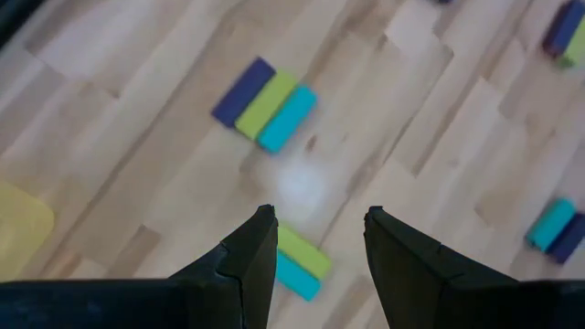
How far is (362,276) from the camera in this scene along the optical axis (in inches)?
13.16

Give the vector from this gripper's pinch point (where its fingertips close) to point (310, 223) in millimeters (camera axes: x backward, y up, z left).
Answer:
(-212, -42, -6)

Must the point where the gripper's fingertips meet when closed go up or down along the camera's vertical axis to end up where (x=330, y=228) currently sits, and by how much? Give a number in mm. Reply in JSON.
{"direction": "down", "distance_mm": 49}

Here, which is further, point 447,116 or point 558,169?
point 558,169

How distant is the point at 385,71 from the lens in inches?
13.36

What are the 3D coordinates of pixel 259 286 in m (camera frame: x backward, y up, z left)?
(-0.074, -0.030, 0.009)

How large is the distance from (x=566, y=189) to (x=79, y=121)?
23.05 inches

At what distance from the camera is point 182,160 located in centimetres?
29.3

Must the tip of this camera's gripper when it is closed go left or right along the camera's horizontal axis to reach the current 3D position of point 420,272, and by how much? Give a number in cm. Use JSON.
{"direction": "right", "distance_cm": 1.8}

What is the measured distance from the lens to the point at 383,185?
0.34 meters

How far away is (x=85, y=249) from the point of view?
10.84 inches

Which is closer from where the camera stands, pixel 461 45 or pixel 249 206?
pixel 249 206

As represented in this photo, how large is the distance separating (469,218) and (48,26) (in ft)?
1.61

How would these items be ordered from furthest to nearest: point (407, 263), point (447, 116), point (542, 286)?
point (447, 116), point (407, 263), point (542, 286)

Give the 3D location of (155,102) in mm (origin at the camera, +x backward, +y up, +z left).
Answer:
(-288, 63, 136)

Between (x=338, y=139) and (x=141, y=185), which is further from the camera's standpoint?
(x=338, y=139)

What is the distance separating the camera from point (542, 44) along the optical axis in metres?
0.39

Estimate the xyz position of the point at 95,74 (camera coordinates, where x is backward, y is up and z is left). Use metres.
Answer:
(-0.276, 0.088, 0.188)

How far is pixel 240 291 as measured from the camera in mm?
58

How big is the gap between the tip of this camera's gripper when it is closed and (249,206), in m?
0.21

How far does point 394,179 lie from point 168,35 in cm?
28.5

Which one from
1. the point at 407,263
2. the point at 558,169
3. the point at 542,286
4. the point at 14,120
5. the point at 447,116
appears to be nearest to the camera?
the point at 542,286

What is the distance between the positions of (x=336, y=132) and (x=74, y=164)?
26.0 cm

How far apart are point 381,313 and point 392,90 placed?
25.9 cm

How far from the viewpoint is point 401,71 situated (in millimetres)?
344

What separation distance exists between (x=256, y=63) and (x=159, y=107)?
0.10 m

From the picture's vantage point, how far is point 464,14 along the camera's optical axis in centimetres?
36.2
